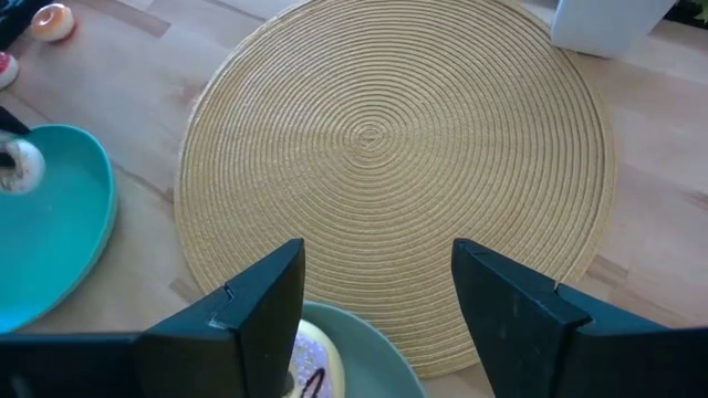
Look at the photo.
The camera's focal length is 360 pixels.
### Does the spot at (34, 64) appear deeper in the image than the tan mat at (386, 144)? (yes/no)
Yes.

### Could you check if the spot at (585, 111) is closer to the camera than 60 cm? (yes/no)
Yes.

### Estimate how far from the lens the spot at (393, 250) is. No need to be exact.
27 cm.

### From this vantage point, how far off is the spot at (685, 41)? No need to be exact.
28 cm.

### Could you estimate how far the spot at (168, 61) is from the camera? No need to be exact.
38 cm.

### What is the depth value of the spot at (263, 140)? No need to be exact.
32 cm.

